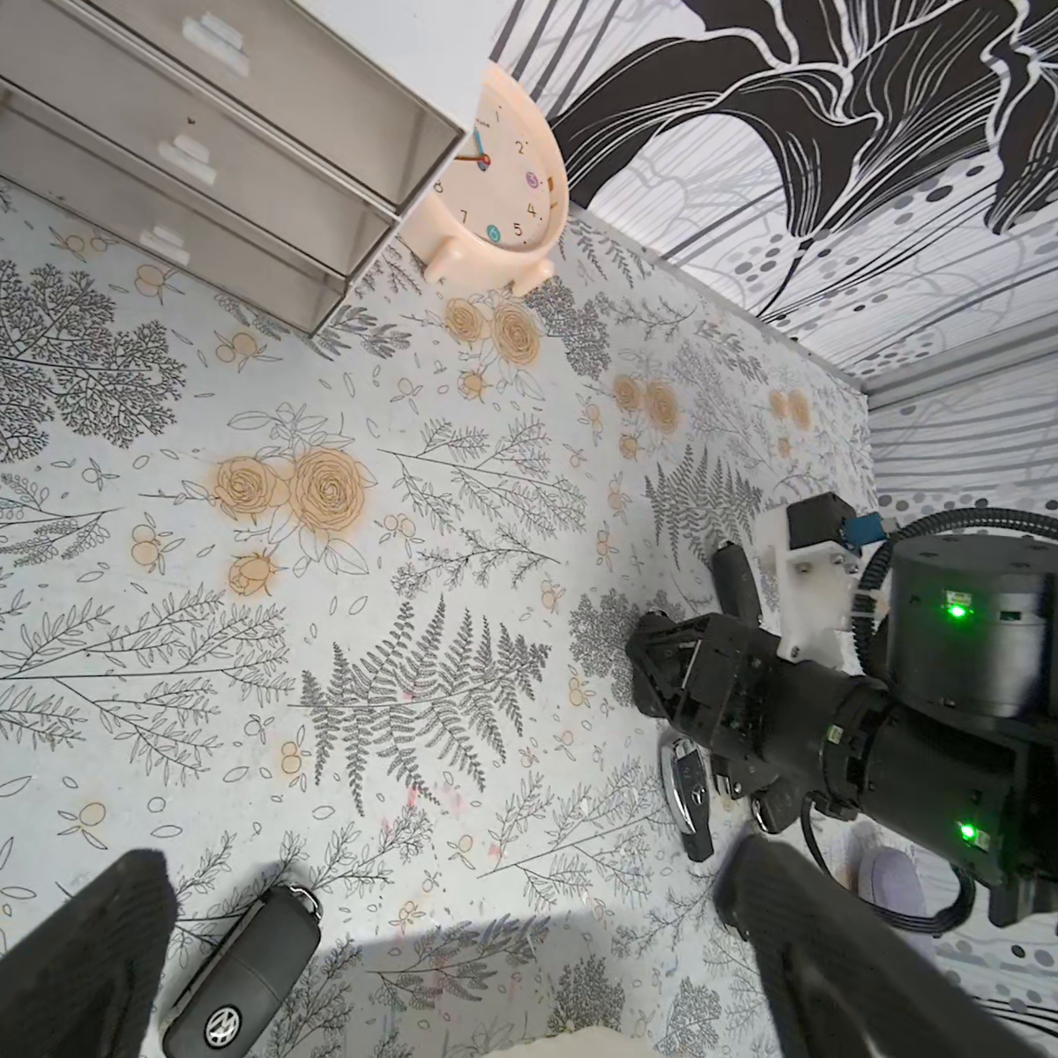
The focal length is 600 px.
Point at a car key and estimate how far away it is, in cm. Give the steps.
Pixel: (234, 997)
Edges: (212, 954), (281, 1005)
Size in the image = sqrt((281 - 212)^2 + (1005 - 954)^2) = 86 px
Actual size ≈ 3.5 cm
Distance = focal length * actual size / size in the image = 600 * 3.5 / 86 = 24.4 cm
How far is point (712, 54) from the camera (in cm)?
37.3
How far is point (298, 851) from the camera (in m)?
0.27
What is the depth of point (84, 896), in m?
0.08
